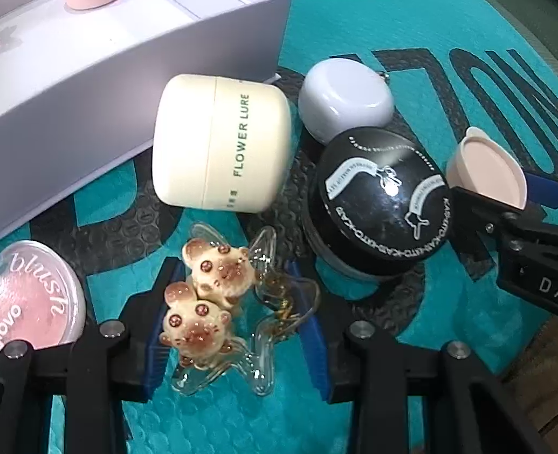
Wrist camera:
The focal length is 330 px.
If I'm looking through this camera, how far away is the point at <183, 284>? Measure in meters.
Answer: Close to 0.094 meters.
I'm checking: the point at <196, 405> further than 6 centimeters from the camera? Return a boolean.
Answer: true
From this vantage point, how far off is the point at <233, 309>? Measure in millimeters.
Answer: Somewhere near 100 millimeters.
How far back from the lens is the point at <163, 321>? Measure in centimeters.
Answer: 8.6 centimeters from the camera.
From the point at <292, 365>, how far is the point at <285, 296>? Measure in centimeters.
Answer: 5.0 centimeters
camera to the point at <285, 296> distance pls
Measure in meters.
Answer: 0.110 meters, roughly.
